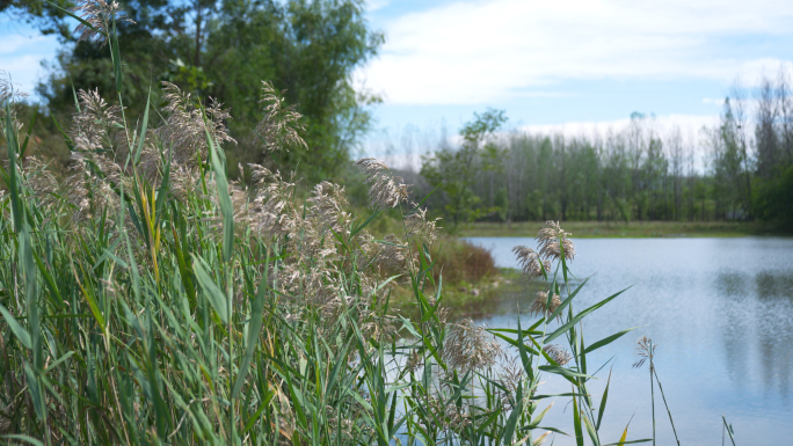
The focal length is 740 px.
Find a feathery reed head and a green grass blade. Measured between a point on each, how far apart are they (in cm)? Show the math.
Feathery reed head: at (190, 125), depth ≈ 250.5 cm
Green grass blade: at (211, 290), depth ≈ 211.6 cm
Gap across the image ≈ 54.7 cm
Depth gap = 250.5 − 211.6 = 38.9 cm
Total distance = √(gap across the image² + depth gap²) = √(54.7² + 38.9²) = 67.1 cm
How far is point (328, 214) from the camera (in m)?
2.584
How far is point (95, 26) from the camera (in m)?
2.406
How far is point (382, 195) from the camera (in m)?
2.539
